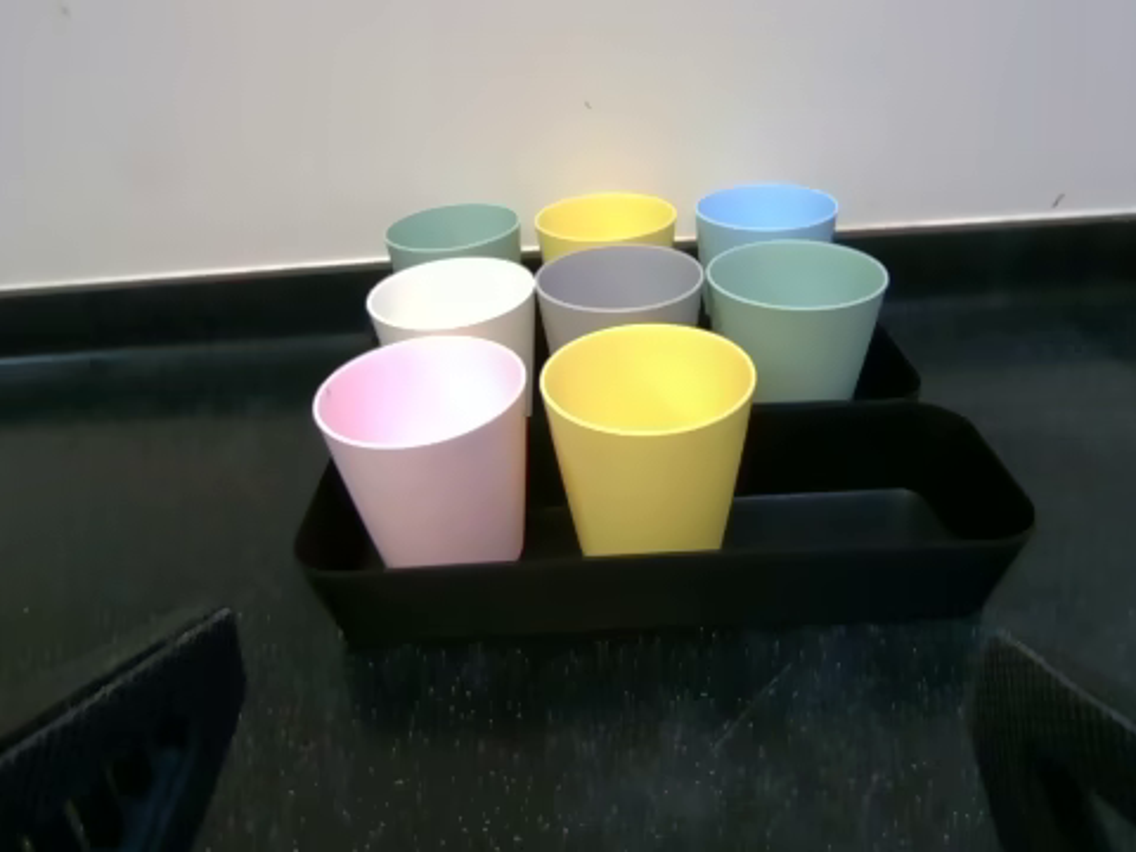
is the pink cup at (x=422, y=450) over 110 millimetres wide
No

Please determine how far apart the black tray at (x=654, y=595) and the yellow cup at (x=647, y=439) are. Tell me briefly.
Around 66 millimetres.

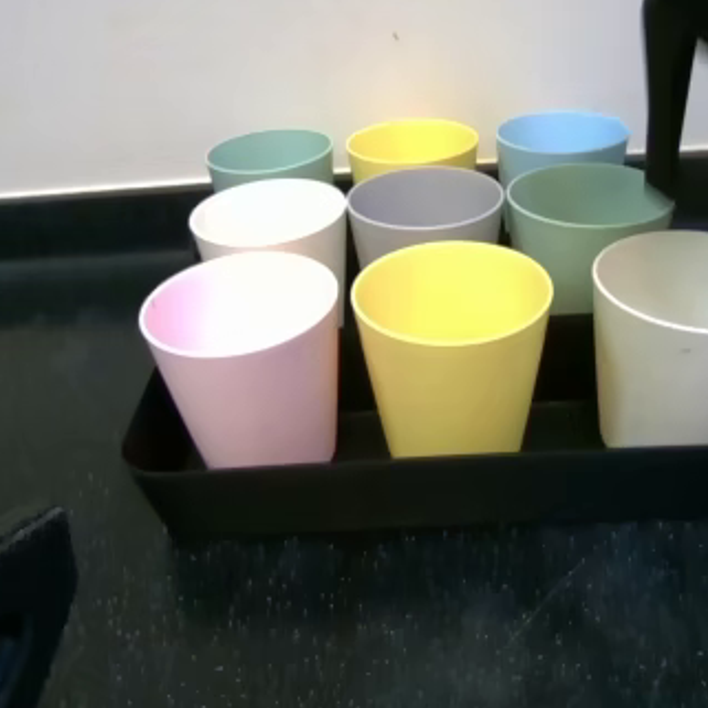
is the yellow cup at (x=453, y=345) over 90 millimetres wide
No

Please determine how far apart the cream cup at (x=700, y=338) and the black tray at (x=457, y=492) are. Tell me briefly.
Around 102 millimetres.

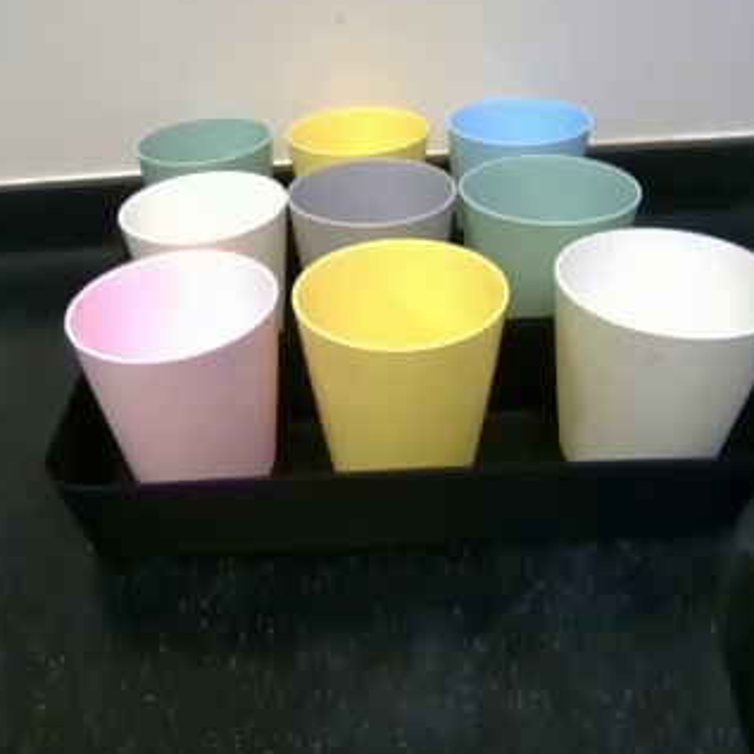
Please determine how far apart the tray at (x=403, y=507) and the pink cup at (x=177, y=362) are. Tell me briefly.
Around 95 millimetres.

